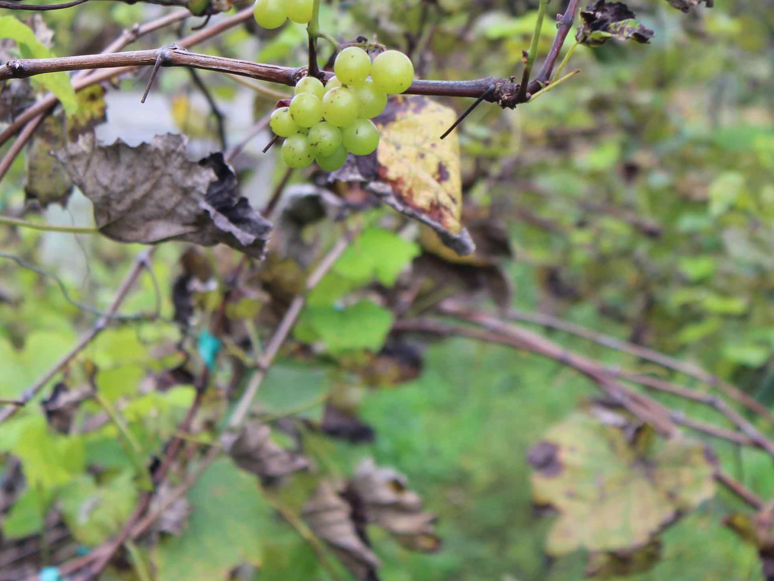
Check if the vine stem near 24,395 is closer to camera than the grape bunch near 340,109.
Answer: No.
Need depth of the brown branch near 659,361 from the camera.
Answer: About 100.3cm from the camera.
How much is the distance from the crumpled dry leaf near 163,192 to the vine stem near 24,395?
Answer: 19.8cm
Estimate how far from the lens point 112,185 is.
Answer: Looks like 57.4cm.
